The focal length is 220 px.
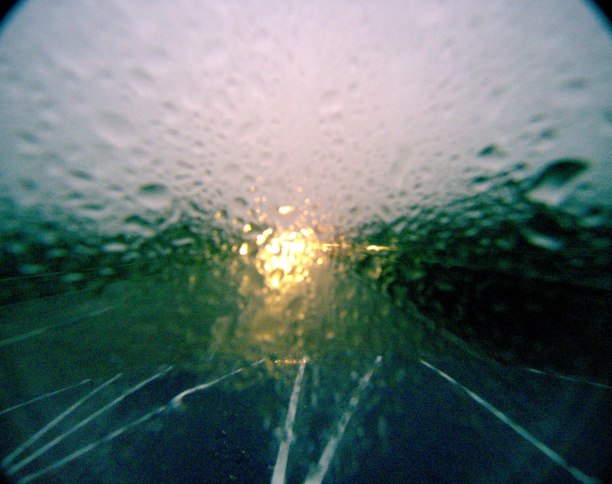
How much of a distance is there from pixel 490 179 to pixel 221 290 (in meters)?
36.6

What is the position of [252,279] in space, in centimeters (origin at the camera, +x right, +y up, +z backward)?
(-256, -181, -1046)

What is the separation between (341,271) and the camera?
1227 centimetres

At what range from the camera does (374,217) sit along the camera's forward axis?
212 ft

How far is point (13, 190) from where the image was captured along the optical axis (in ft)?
135

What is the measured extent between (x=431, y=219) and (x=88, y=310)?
135 feet

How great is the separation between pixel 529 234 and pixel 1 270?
7400 cm

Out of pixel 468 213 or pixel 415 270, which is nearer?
pixel 415 270

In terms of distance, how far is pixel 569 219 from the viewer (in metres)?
17.6

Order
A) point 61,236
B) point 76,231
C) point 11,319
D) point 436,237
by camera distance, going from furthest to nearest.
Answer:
point 76,231
point 61,236
point 436,237
point 11,319

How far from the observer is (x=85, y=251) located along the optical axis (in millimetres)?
55335

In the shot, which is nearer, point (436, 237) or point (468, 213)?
point (468, 213)

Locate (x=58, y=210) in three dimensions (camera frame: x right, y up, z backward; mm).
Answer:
(-55330, 6864, -49198)

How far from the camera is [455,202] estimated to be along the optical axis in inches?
1142

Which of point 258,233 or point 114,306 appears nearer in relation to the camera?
point 114,306

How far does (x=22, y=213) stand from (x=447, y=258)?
67983mm

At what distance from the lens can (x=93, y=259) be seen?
53143 mm

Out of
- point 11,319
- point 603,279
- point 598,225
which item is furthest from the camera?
point 598,225

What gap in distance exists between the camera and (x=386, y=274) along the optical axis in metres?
10.2

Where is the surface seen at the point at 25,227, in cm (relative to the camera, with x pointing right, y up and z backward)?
(-5299, 272, -4165)

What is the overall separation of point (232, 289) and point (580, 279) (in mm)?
8460

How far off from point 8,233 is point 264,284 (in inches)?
2404

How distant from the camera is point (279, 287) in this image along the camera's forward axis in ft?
27.7
